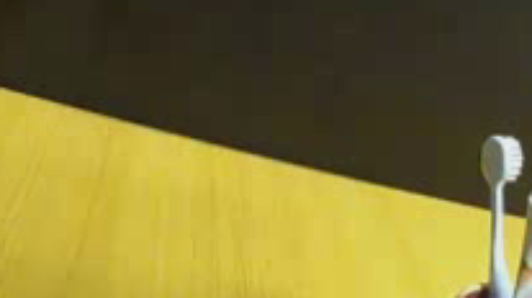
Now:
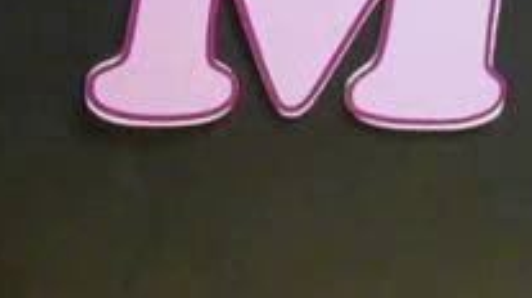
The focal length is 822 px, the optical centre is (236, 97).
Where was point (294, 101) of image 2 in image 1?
out of view
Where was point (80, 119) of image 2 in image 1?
out of view
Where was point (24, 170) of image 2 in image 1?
out of view
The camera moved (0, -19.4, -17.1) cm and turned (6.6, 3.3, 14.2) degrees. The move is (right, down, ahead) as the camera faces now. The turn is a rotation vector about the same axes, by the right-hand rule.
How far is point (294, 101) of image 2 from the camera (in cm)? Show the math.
Same point in image 1: out of view, so can't triangulate
Depth ≈ 64.7 cm
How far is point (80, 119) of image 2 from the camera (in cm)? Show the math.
Same point in image 1: out of view, so can't triangulate
Depth ≈ 62.8 cm
